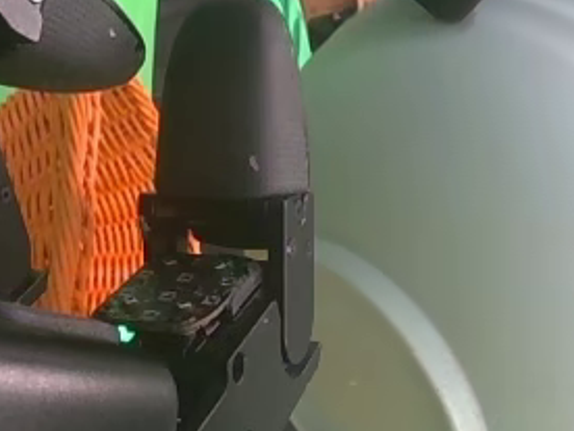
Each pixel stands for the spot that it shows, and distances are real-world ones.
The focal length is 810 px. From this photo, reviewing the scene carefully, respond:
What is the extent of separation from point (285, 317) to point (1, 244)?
7.1cm

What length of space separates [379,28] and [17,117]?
0.196 metres

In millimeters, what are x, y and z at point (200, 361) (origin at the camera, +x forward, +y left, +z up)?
(137, 15, -24)

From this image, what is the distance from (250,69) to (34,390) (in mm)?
83

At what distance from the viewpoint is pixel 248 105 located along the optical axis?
0.147 metres

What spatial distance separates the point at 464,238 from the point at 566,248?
0.024m

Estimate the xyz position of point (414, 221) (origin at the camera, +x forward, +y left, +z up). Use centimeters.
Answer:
(21.9, -3.3, -0.1)

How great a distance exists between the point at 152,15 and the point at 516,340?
684 mm

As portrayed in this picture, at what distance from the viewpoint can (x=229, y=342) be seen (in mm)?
139

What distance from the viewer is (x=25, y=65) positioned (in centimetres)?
13.0

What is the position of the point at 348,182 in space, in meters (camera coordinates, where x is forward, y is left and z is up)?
(0.233, -0.017, 0.010)

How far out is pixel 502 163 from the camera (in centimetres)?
20.5

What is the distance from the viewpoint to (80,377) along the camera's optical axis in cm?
8.6

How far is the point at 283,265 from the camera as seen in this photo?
0.494ft

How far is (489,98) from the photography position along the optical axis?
0.683ft

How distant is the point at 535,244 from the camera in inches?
7.92

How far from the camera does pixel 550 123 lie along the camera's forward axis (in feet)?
0.655
